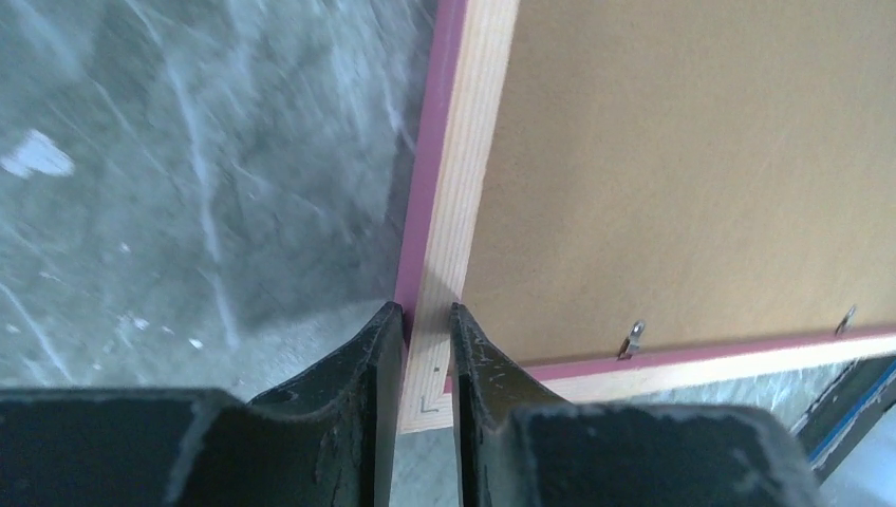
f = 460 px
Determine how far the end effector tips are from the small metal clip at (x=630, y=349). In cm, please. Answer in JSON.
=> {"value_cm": 11.9}
